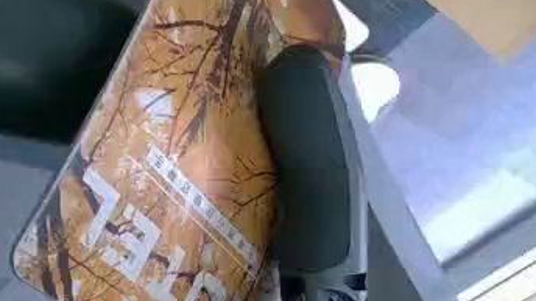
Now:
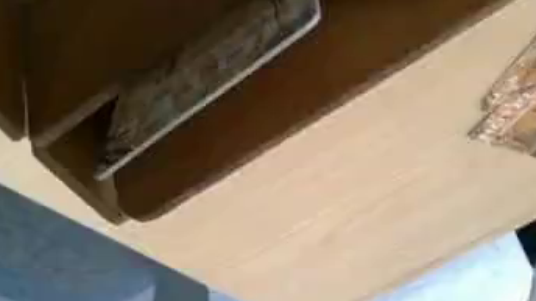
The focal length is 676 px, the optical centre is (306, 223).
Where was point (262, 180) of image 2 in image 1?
out of view
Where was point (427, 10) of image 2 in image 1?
out of view
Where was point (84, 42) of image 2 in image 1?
out of view
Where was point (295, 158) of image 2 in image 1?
out of view
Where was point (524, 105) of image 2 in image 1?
out of view
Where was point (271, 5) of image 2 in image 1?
out of view
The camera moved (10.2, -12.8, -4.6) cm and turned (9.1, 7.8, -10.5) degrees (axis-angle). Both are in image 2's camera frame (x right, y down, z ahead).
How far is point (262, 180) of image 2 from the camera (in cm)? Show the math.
Match in image 1: out of view, so can't triangulate
Estimated depth ≈ 43.1 cm
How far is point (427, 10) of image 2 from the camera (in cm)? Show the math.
Match in image 1: out of view, so can't triangulate
Estimated depth ≈ 15.5 cm
